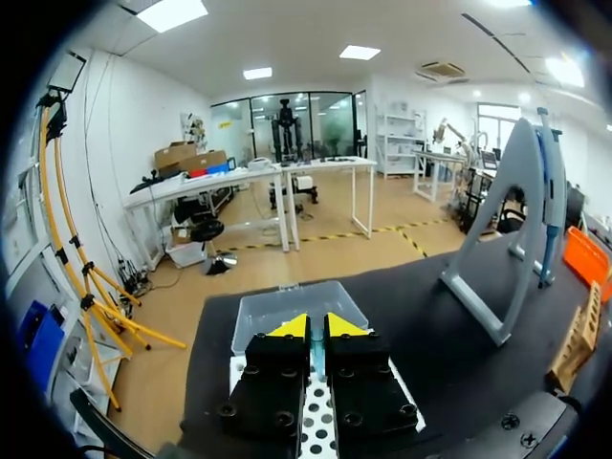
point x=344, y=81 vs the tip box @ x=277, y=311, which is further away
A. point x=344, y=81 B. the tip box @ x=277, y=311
A
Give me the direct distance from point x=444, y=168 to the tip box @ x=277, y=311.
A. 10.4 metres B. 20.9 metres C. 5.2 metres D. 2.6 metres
C
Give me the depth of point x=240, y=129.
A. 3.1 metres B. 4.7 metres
B
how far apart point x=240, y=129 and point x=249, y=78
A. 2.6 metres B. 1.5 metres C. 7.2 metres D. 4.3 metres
B
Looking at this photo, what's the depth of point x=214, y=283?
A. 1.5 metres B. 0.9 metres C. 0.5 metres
A
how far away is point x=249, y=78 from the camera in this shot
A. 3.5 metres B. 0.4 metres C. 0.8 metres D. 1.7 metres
A
